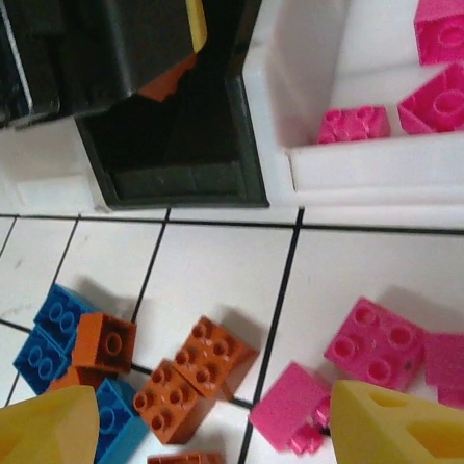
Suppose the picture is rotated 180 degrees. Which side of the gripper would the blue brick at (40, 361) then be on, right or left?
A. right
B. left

A

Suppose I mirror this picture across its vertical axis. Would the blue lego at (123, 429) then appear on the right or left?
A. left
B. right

B

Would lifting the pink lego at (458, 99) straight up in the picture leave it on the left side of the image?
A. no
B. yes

A

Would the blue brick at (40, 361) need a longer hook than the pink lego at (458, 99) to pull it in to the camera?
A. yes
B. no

A

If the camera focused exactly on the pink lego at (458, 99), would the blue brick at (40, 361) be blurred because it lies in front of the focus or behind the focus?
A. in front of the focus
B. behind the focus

B

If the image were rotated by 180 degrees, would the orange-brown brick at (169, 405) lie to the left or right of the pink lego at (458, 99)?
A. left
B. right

B

